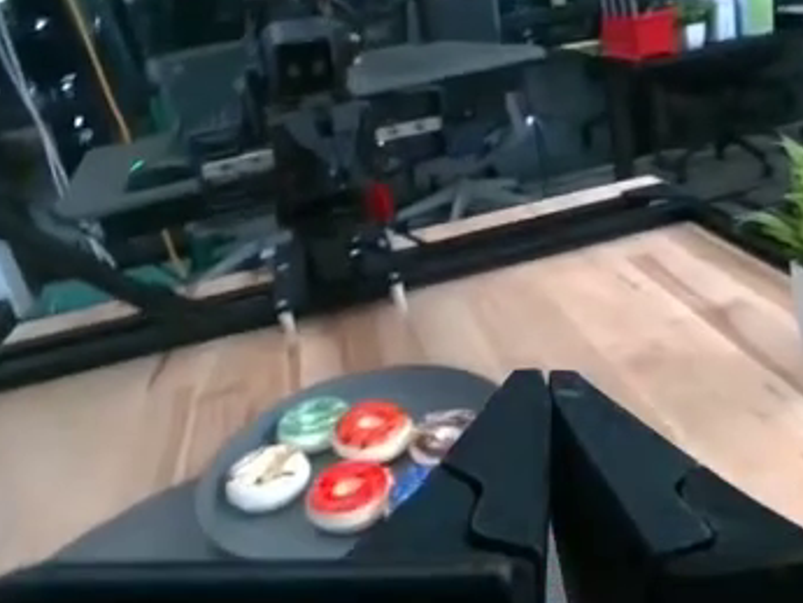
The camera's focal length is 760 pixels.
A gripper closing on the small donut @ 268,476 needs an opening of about 4.8 cm.
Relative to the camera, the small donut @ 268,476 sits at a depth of 44.3 cm.
